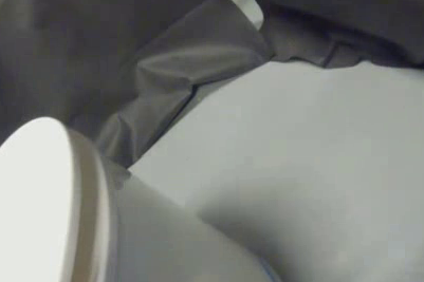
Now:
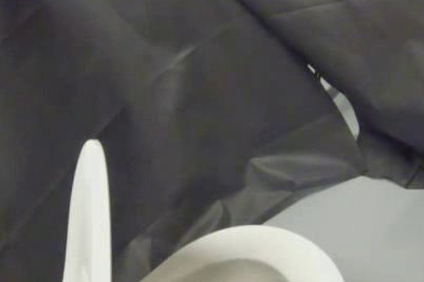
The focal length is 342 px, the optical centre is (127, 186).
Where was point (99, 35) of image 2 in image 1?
out of view
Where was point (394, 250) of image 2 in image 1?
[313, 145]
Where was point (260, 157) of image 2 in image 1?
[146, 59]
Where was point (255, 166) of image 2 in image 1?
[143, 69]
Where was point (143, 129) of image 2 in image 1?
out of view
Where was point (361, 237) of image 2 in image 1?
[270, 132]
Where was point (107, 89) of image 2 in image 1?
out of view
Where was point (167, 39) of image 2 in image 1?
out of view
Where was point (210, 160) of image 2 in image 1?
[83, 72]
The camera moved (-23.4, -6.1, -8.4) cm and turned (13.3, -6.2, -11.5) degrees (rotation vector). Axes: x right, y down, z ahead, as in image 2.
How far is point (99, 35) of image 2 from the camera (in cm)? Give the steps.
Match in image 1: out of view, so can't triangulate
Depth by eye ≈ 82.2 cm
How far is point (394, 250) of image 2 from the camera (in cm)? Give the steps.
Match in image 1: (313, 145)
Lens distortion: too large to triangulate
Depth by eye ≈ 62.2 cm
